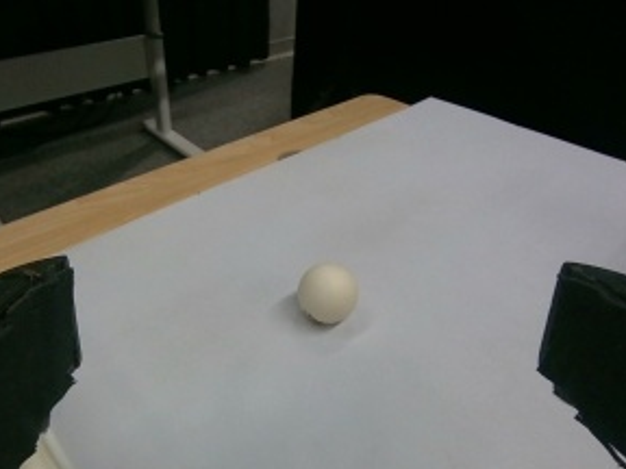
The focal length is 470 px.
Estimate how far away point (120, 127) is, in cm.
204.5
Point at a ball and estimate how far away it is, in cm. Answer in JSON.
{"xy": [327, 287], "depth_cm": 30.1}
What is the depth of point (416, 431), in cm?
26.1
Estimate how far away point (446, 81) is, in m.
1.078
